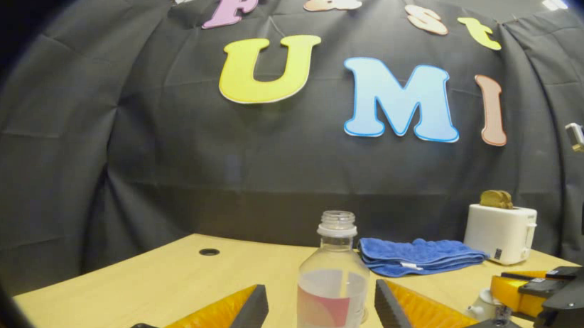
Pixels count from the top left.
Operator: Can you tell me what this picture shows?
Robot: It shows an open clear plastic bottle between two orange and black gripper fingers at a light wooden table, with a blue cloth and a white toaster behind it.
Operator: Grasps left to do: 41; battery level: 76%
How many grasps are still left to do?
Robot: 41 grasps
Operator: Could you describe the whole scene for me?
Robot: A light wooden table stands in front of a black fabric backdrop decorated with large colourful letters. On the table are a clear plastic bottle with a pale label, a folded blue cloth and a white toaster with bread sticking out of the top. Orange and black gripper fingers reach in from the bottom, and some yellow and black equipment sits at the right.
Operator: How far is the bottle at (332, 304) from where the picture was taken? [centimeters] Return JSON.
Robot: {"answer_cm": 14.5}
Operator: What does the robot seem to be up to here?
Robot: It seems to be lining up its gripper with the bottle in front of it, perhaps to grasp it.
